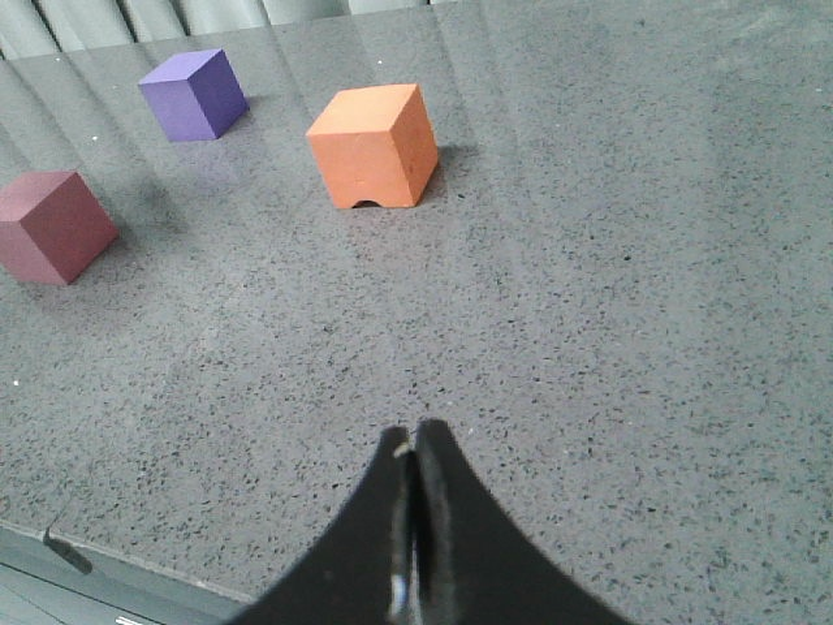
Q1. In a vertically flipped version of this photo, is the purple cube at <191, 91> on the left or right?
A1. Left

Q2. If I stand where the camera is, which way do I move my hand to go from the pink-red block at <56, 227> to the purple cube at <191, 91>, left or right?
A2. Right

Q3. If the orange block at <371, 137> and the pink-red block at <56, 227> were packed into a tray keeping their left-to-right order from the photo, which end would the pink-red block at <56, 227> go in, right or left?
A3. Left

